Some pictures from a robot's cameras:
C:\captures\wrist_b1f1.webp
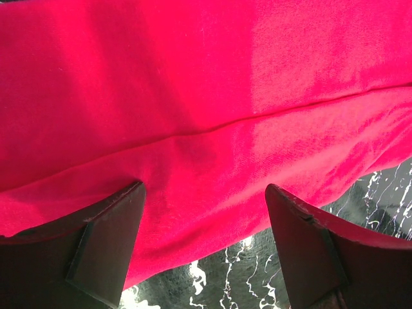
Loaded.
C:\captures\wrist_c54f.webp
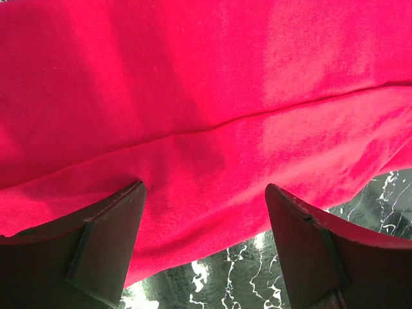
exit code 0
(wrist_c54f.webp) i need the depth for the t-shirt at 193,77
5.3 in

